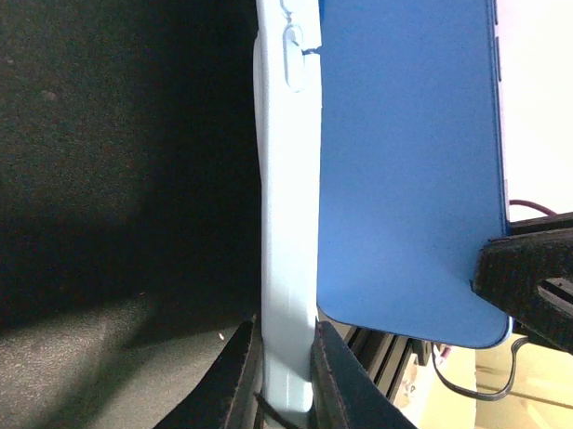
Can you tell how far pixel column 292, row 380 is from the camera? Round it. 8 centimetres
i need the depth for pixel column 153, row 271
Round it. 10 centimetres
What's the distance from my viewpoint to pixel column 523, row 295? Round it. 10 centimetres
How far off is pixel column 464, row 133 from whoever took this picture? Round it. 10 centimetres
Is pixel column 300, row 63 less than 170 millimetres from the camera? yes
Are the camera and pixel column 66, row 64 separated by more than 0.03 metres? yes
